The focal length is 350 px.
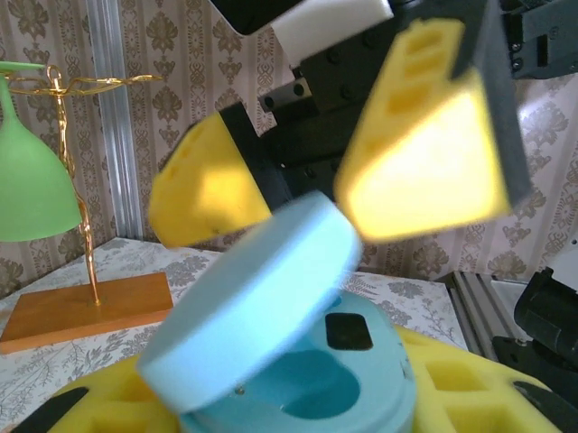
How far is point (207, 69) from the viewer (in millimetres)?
688

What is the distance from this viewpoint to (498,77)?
0.08m

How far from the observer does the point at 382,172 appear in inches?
2.84

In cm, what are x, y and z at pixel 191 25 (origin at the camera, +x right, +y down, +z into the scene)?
(-19.4, -36.8, 66.9)

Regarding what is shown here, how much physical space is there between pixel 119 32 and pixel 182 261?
18.79 inches

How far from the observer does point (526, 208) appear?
63.6 cm

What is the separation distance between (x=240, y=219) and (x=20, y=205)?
305 millimetres

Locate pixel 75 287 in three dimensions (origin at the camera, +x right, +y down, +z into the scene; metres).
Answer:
(-0.347, 0.113, 0.559)

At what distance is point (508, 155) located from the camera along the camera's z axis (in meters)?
0.08

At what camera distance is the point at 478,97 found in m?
0.07

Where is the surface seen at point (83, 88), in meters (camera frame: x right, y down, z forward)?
(-0.408, -0.251, 0.681)

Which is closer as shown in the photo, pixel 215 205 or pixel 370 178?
pixel 370 178

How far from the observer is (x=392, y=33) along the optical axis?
122mm

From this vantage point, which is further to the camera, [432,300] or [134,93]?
[134,93]

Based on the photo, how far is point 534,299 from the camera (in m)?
0.37

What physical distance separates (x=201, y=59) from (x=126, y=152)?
0.27m

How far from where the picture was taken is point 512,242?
25.95 inches

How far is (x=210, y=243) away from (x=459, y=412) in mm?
782

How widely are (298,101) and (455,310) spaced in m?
0.54

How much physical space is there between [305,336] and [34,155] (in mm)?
393

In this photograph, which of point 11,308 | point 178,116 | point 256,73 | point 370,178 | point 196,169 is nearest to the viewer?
point 370,178

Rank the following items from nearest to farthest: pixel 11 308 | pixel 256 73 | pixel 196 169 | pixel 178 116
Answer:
pixel 196 169 → pixel 11 308 → pixel 256 73 → pixel 178 116

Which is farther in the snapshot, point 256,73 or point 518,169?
point 256,73
